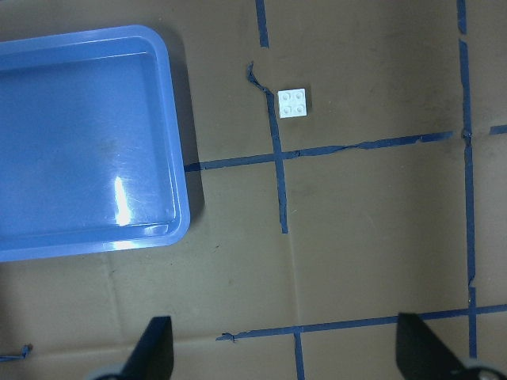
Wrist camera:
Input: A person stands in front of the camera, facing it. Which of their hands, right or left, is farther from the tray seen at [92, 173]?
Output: left
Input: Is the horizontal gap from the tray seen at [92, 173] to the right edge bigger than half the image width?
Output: yes
